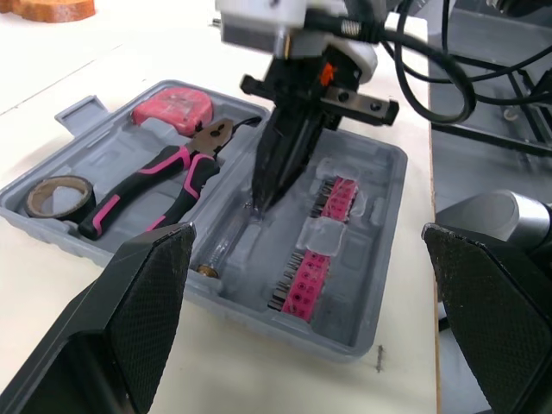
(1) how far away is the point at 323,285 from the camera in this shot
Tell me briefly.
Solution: The point at 323,285 lies at roughly 201 mm from the camera.
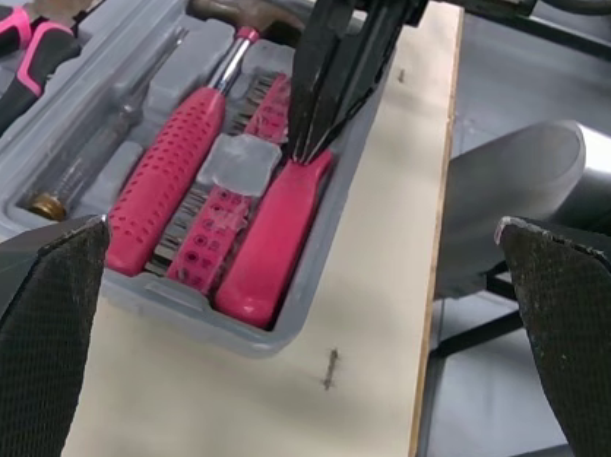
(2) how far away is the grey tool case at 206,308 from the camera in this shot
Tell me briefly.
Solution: The grey tool case at 206,308 lies at roughly 190 mm from the camera.
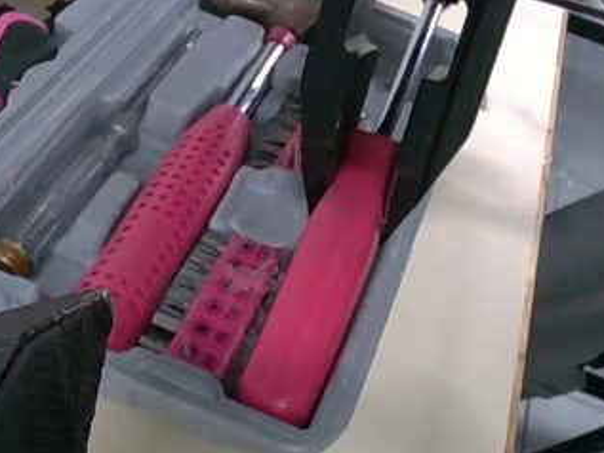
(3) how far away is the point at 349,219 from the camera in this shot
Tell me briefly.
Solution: The point at 349,219 lies at roughly 224 mm from the camera.
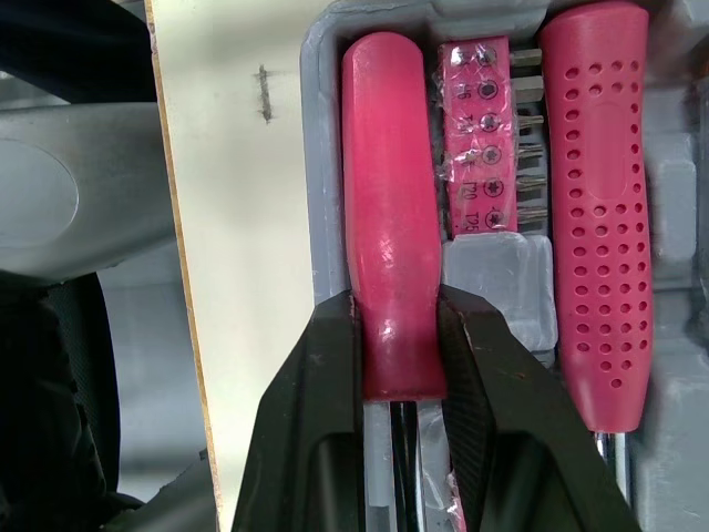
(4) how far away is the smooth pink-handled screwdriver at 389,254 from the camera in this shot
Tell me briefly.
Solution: The smooth pink-handled screwdriver at 389,254 lies at roughly 89 mm from the camera.
